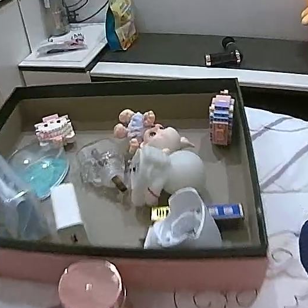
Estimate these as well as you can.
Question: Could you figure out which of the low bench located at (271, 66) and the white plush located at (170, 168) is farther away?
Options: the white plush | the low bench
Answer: the low bench

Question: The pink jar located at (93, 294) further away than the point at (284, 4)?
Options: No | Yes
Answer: No

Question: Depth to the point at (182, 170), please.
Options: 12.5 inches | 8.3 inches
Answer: 12.5 inches

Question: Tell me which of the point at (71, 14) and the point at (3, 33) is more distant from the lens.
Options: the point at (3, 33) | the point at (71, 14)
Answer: the point at (71, 14)

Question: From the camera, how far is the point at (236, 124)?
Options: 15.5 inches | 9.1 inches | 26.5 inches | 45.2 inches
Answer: 15.5 inches

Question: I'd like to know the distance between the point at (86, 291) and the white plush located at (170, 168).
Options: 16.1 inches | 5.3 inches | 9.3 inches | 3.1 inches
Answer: 5.3 inches

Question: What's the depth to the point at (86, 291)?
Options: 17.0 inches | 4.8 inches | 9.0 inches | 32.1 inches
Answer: 9.0 inches

